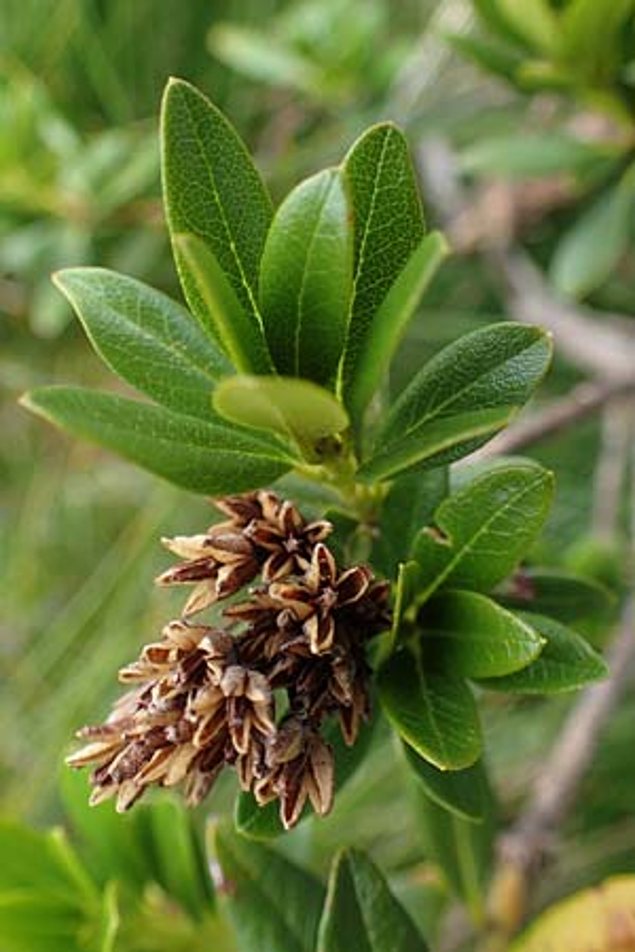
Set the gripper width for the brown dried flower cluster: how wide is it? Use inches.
Roughly 1.0 inches
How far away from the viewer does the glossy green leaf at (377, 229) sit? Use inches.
Roughly 7.9 inches
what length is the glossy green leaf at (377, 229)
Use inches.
Roughly 1.1 inches
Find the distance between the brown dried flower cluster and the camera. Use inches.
Roughly 7.7 inches
